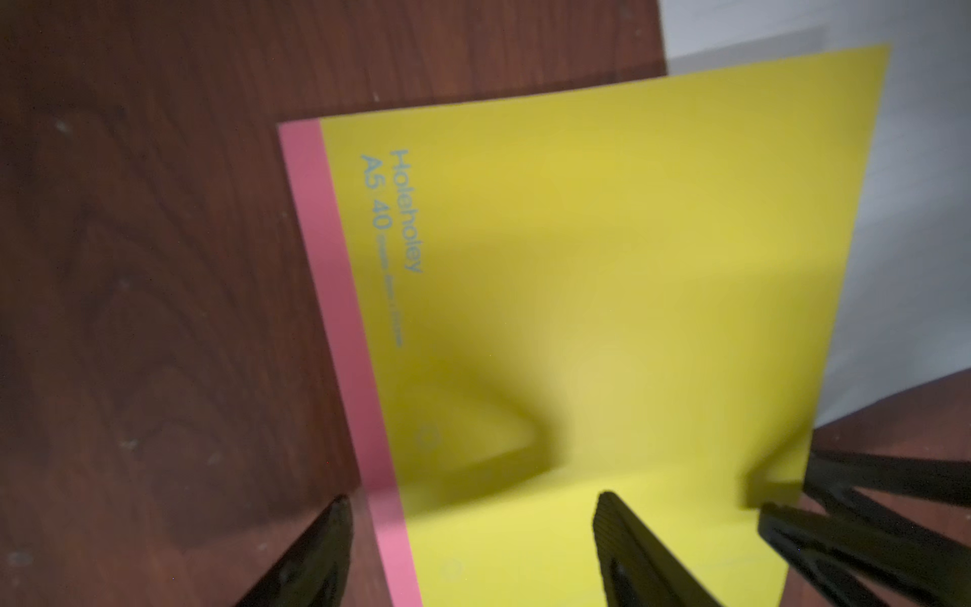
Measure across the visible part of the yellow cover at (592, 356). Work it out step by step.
Real size ≈ 15.7 cm
Edge pixels: (341, 389), (833, 325)
Size in the image = √((833 − 341)² + (389 − 325)²) = 496 px
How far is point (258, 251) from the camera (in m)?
0.088
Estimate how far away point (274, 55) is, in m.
0.079
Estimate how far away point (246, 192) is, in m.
0.084
